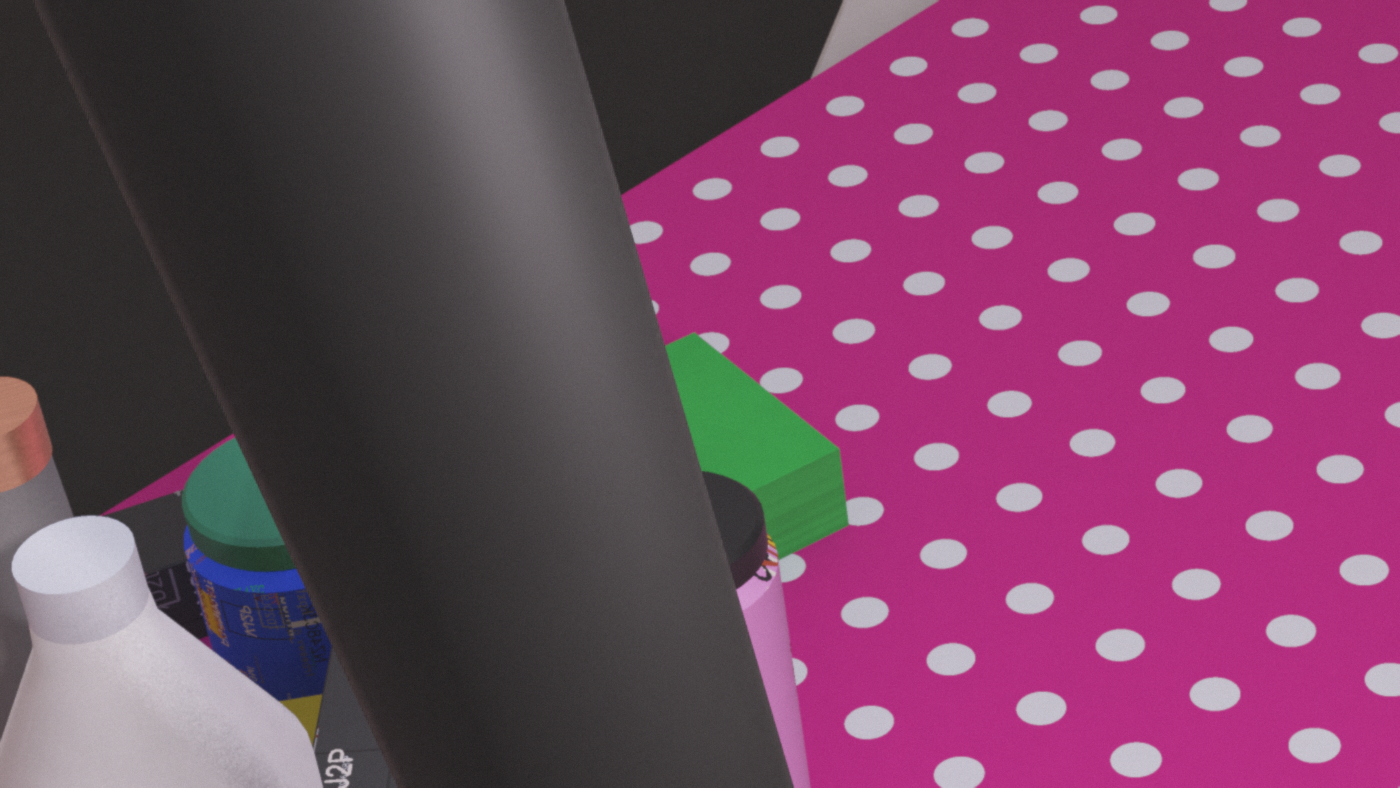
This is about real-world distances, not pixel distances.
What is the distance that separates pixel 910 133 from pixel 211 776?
757 millimetres

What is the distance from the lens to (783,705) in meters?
1.080

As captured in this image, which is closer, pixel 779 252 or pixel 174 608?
pixel 174 608

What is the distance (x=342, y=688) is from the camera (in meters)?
0.958

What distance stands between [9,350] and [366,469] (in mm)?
2656

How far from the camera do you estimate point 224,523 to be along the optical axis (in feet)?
3.737

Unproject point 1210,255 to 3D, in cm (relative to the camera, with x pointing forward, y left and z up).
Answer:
(137.6, -21.8, 5.9)

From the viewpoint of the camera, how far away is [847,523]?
1.255m

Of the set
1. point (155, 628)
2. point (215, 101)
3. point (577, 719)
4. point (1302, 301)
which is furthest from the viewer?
point (1302, 301)

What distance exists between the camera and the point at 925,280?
138.8 centimetres

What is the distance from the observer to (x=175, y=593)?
48.54 inches

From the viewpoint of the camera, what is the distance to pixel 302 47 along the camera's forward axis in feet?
1.386

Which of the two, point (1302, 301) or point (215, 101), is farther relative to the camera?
point (1302, 301)

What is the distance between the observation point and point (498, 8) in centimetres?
44.1

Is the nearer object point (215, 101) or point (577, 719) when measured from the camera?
point (215, 101)

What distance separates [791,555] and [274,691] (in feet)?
0.691

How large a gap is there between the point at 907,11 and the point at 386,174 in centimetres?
203.7

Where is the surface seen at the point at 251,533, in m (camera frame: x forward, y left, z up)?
(1.132, 0.158, -0.049)

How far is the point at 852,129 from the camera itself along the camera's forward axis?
1497 mm

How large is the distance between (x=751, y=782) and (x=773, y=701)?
48.1cm

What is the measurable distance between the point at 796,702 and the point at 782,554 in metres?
0.156

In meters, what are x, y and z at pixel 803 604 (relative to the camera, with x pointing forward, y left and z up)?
(1.221, -0.039, -0.080)

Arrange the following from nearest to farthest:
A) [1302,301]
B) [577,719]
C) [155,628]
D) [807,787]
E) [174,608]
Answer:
[577,719], [155,628], [807,787], [174,608], [1302,301]
